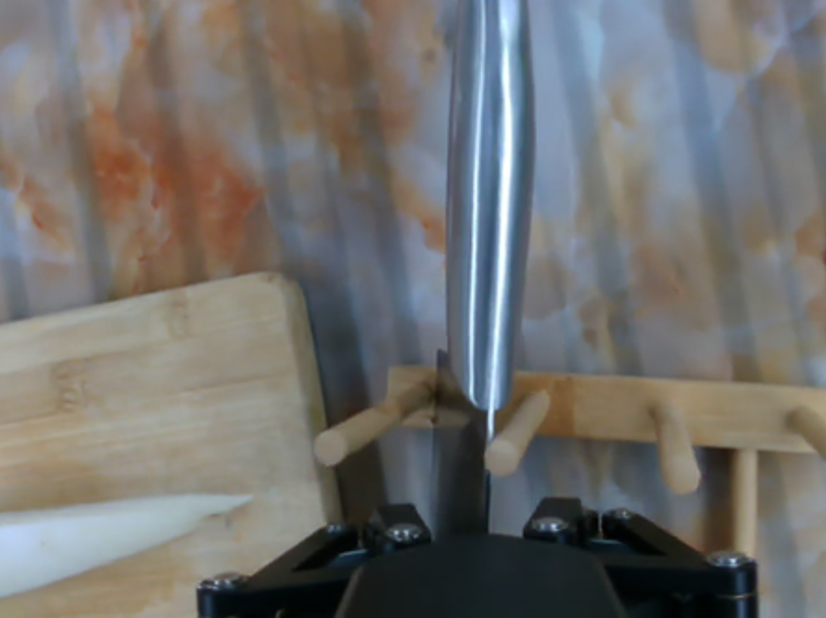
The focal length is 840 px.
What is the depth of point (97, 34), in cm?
34.0
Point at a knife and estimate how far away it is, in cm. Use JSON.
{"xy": [490, 117], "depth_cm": 22.0}
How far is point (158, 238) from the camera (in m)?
0.34
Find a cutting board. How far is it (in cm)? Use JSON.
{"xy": [140, 396], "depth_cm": 31.9}
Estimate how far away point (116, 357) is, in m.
0.32
